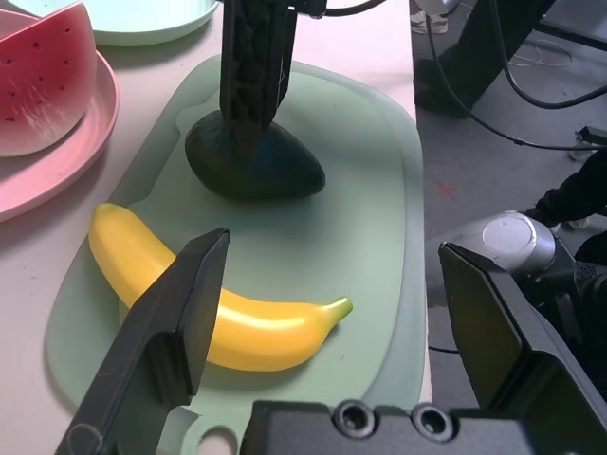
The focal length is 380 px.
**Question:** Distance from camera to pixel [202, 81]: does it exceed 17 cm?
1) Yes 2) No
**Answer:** 1

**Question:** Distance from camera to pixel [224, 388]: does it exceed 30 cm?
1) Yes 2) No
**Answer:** 2

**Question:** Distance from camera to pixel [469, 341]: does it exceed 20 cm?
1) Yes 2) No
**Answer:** 2

